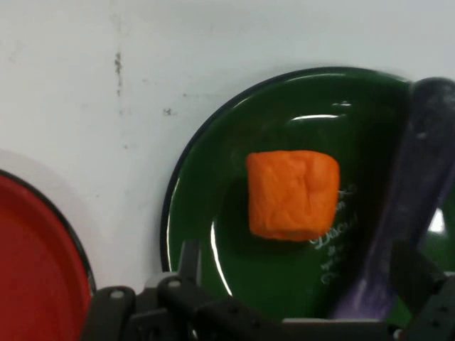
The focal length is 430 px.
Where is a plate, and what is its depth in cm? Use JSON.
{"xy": [343, 113], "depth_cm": 29.9}
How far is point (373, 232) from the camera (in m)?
0.250
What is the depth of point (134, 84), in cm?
33.3
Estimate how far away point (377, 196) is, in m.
0.262
